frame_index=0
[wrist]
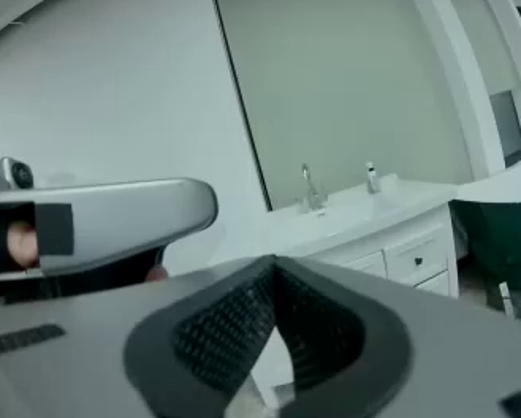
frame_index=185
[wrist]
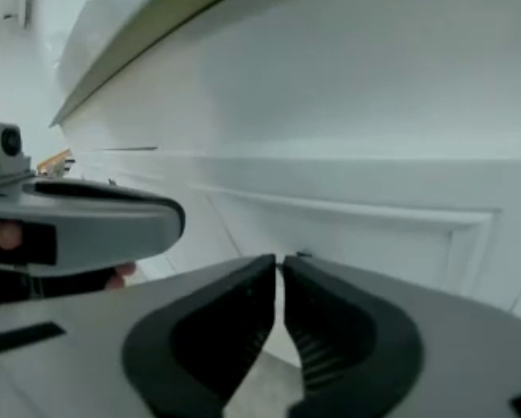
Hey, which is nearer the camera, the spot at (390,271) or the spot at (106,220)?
The nearer one is the spot at (106,220).
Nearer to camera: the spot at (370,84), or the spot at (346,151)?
That's the spot at (370,84).
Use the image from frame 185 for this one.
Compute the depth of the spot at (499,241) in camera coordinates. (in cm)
I'd say 9 cm.
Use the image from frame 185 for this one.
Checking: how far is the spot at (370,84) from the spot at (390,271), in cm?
Approximately 11 cm.
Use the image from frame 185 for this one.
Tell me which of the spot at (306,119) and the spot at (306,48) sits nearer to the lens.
the spot at (306,48)
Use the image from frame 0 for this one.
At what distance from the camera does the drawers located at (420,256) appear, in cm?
It's roughly 84 cm from the lens.
